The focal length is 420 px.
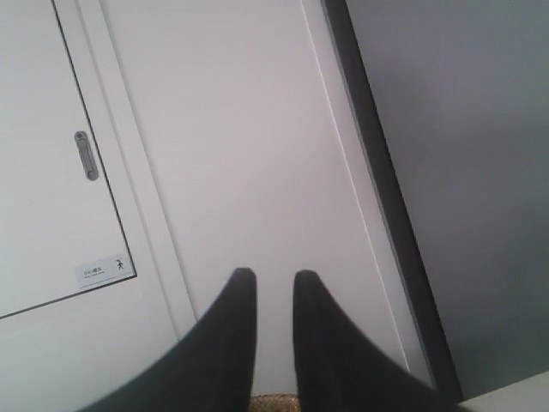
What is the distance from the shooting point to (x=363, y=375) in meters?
0.068

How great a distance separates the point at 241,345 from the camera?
8.5cm

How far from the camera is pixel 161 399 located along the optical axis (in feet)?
0.199

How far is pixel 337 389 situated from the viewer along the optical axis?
0.212 ft

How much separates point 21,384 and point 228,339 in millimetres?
1210

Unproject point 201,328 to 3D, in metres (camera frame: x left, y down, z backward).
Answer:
(0.015, 0.029, -0.087)

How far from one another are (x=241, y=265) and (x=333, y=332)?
1.051 metres

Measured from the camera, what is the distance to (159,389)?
6.4 centimetres

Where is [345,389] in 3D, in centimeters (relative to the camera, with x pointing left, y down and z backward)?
(-1.1, 3.1, -6.4)

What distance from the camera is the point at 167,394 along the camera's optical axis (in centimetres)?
6.2

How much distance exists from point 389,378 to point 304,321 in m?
0.025

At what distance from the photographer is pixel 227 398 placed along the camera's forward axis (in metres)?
0.063

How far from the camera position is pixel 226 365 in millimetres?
72

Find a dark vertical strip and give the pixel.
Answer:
[386, 215]
